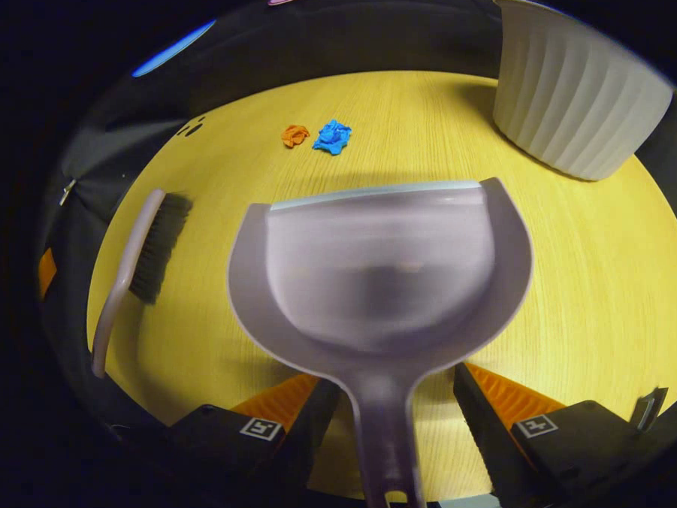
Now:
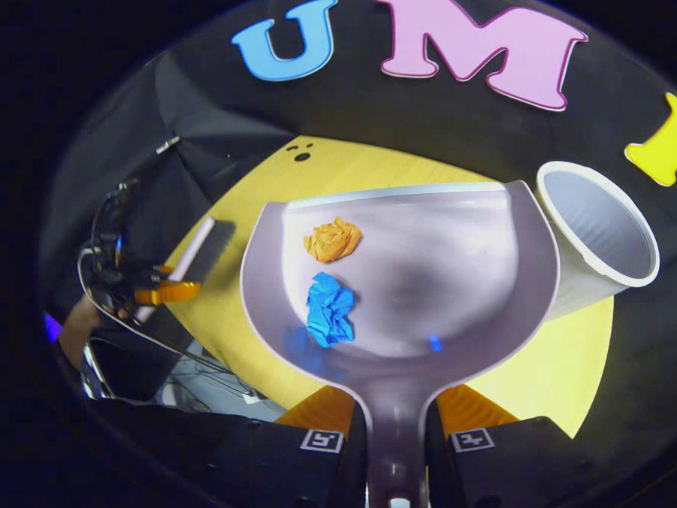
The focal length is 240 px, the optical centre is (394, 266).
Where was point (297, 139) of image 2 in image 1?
[189, 122]
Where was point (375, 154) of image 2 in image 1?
[276, 97]
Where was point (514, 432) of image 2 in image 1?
on the gripper
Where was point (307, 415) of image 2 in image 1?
on the gripper
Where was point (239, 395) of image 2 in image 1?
hidden
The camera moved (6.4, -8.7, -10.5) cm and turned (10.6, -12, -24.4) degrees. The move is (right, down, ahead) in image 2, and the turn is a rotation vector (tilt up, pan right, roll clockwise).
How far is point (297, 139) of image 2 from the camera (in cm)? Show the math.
Same point in image 1: (189, 122)
Lens distortion: too large to triangulate
Estimated depth ≈ 70.8 cm
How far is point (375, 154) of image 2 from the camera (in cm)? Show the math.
Same point in image 1: (276, 97)
Lens distortion: too large to triangulate
Estimated depth ≈ 62.2 cm
